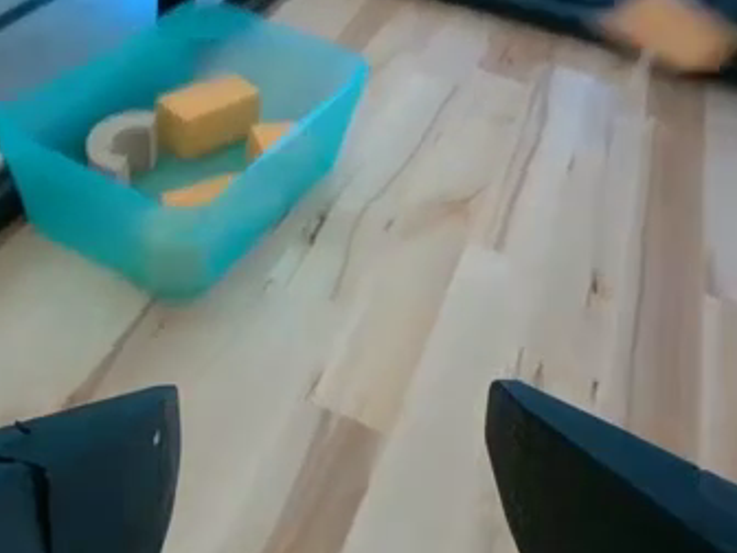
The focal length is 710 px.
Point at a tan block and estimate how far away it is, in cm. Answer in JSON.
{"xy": [207, 113], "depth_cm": 42.4}
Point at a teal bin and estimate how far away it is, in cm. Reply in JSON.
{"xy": [172, 249], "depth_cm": 32.1}
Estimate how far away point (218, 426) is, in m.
0.308
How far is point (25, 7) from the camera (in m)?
2.365
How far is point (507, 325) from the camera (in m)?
0.366
